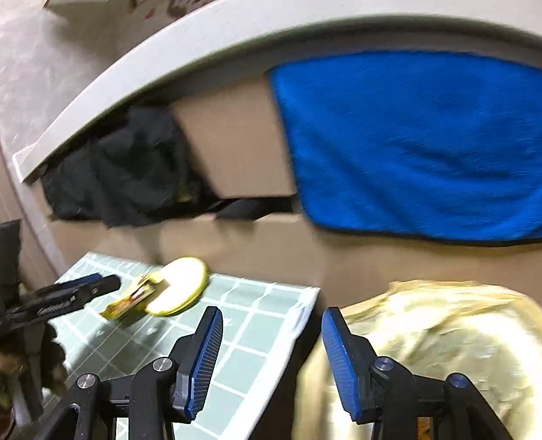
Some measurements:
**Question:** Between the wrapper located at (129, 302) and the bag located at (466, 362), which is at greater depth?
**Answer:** wrapper

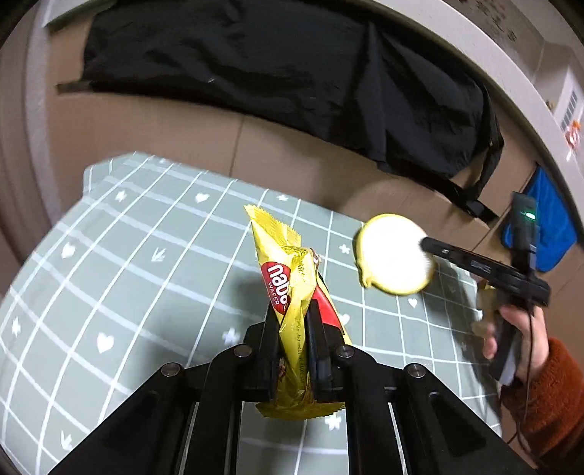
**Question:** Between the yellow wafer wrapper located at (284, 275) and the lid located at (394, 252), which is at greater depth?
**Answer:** lid

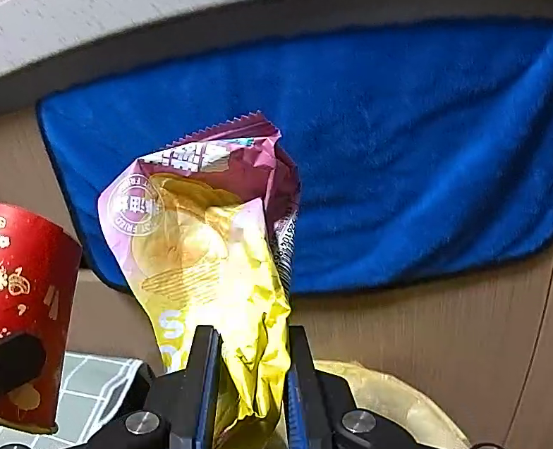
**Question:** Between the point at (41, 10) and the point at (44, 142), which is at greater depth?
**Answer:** point at (44, 142)

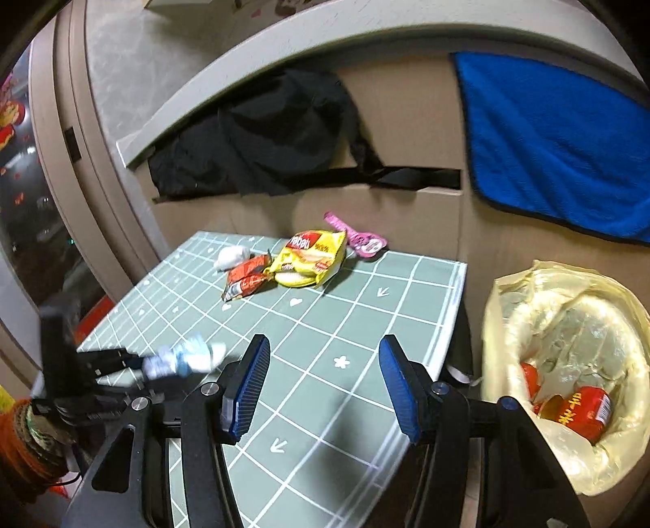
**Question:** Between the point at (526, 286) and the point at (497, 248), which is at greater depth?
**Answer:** point at (497, 248)

